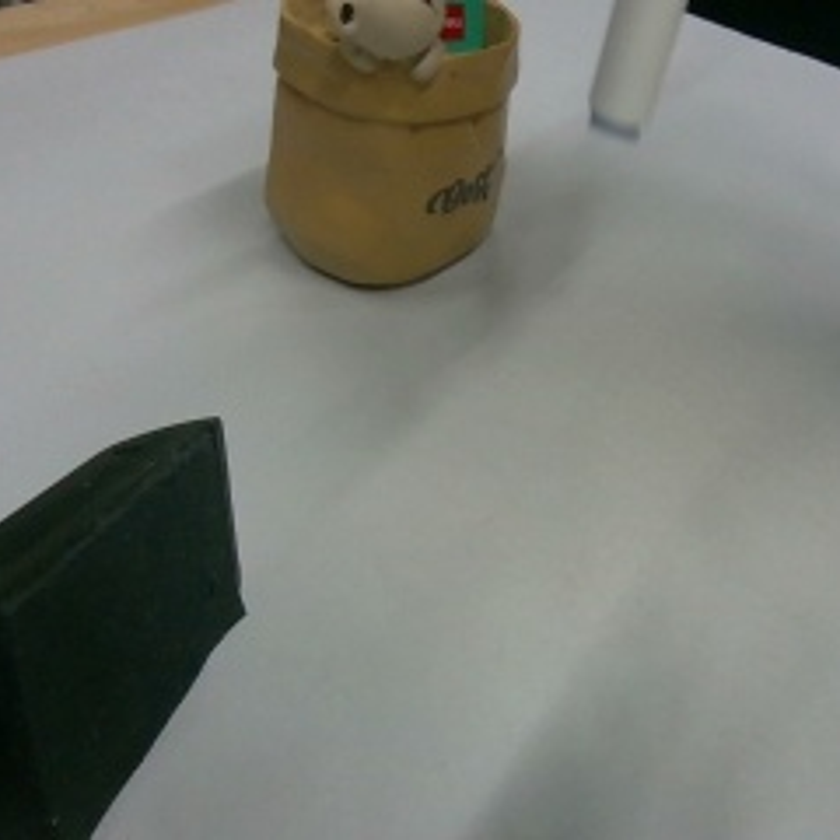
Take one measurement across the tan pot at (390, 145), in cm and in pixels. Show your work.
True size ~ 7.3 cm
Opposite edges: (274, 132), (501, 151)
Size in the image = sqrt((501 - 274)**2 + (151 - 132)**2) = 228 px
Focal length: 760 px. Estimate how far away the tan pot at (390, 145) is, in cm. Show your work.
Depth = focal length * true size / size in the image = 760 * 7.3 / 228 = 24.3 cm
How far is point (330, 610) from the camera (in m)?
0.178
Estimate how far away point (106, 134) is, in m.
0.304
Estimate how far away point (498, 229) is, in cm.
30.0
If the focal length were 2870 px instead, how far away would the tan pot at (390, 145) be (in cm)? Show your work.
Depth = focal length * true size / size in the image = 2870 * 7.3 / 228 = 91.9 cm
